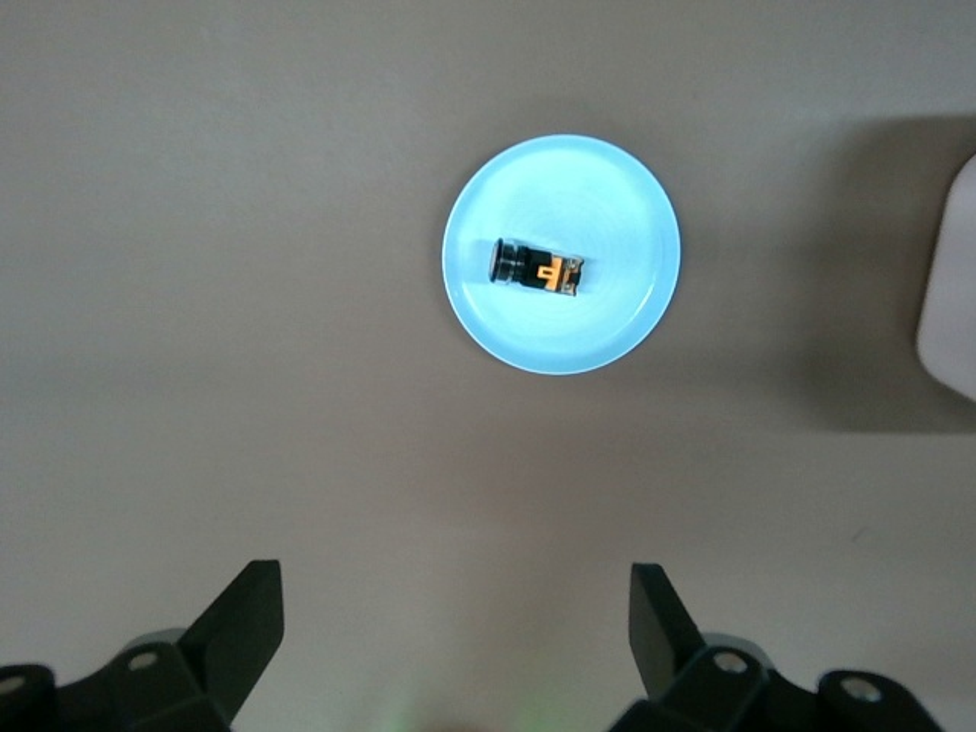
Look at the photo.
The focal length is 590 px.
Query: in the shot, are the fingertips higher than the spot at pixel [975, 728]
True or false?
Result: True.
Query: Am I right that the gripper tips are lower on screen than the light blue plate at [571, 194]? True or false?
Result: True.
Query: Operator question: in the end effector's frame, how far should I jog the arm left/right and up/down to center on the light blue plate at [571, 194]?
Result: The gripper should go 7.1 cm right and 17.4 cm up.
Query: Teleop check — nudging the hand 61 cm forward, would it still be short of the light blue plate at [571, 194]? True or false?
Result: false
